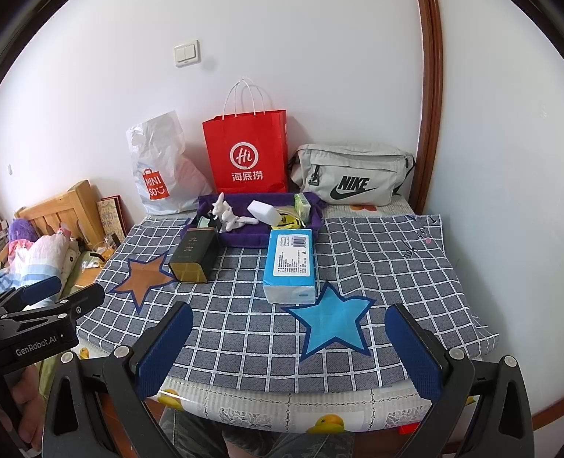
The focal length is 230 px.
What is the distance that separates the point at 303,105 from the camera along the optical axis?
649 millimetres

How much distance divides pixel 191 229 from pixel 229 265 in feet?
0.423

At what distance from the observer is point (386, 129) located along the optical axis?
668mm

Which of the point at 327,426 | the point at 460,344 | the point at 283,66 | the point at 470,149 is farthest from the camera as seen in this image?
the point at 283,66

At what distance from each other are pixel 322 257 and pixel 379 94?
1.862 ft

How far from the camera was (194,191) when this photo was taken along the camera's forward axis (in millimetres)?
665

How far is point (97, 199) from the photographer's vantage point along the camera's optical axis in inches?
33.53

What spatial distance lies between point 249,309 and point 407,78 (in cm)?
83.0

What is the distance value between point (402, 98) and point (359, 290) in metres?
0.650

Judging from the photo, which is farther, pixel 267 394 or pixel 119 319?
pixel 119 319

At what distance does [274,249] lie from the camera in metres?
0.443

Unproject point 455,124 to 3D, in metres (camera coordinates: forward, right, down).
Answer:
(0.483, 0.523, -0.328)

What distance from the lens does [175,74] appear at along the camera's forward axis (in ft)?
1.898

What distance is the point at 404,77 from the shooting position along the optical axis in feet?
1.803

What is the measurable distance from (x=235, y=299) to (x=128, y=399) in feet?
1.268

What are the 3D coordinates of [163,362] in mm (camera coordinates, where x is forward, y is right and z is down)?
(73, -50, 55)

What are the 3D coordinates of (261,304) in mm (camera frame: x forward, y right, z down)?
(402, -38, 140)

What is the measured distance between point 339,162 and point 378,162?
0.398 feet

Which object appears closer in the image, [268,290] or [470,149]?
[268,290]

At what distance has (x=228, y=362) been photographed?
0.309 metres

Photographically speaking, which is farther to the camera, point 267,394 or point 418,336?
point 267,394

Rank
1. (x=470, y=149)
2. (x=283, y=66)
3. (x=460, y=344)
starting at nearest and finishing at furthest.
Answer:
(x=460, y=344) → (x=470, y=149) → (x=283, y=66)

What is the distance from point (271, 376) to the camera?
0.286m
